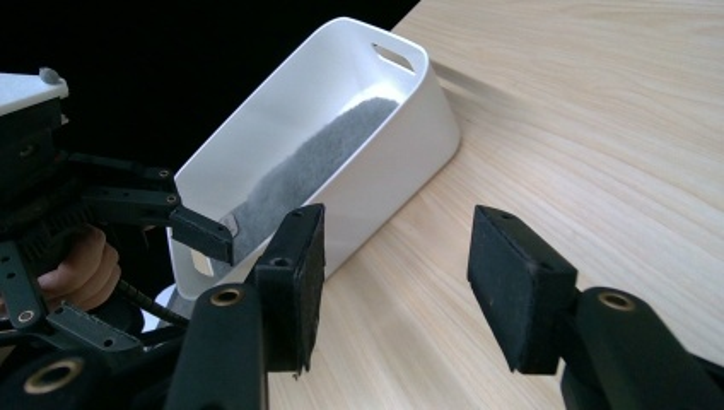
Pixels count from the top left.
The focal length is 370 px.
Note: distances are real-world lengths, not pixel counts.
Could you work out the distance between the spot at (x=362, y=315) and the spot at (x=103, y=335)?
193 millimetres.
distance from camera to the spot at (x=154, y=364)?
62 millimetres.
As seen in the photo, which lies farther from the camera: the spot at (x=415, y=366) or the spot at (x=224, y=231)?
The spot at (x=415, y=366).
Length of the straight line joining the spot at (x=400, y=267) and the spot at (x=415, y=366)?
79 millimetres.
